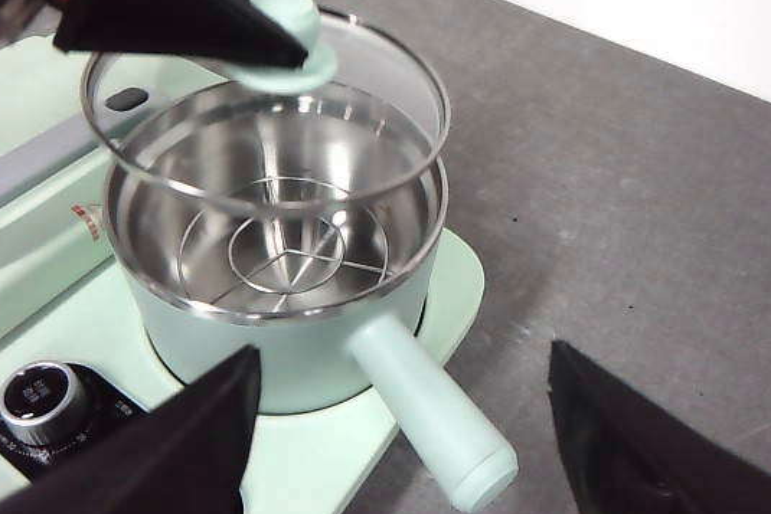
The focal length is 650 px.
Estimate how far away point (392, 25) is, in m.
0.66
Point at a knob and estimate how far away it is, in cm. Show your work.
Position in the image: (43, 398)
Edge pixels: (20, 369), (66, 437)
Apparent size = √((66 − 20)² + (437 − 369)²) = 82 px
True size ≈ 3.7 cm
Depth = focal length × true size / apparent size = 650 × 3.7 / 82 = 29.3 cm
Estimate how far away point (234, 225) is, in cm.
33.4
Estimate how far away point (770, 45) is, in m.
0.60
